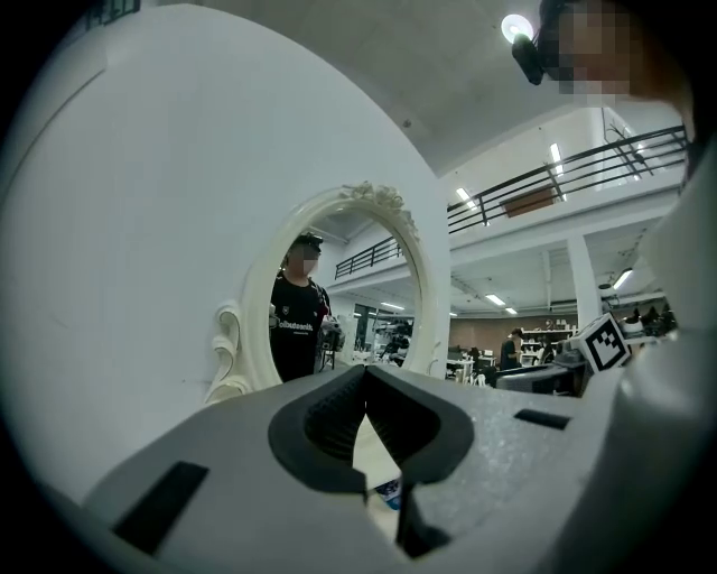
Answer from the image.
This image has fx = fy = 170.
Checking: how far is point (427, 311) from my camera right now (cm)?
~55.3 centimetres
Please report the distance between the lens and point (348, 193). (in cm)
~40.5 centimetres
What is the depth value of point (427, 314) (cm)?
~55.1 centimetres
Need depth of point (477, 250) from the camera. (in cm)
~233.9 centimetres
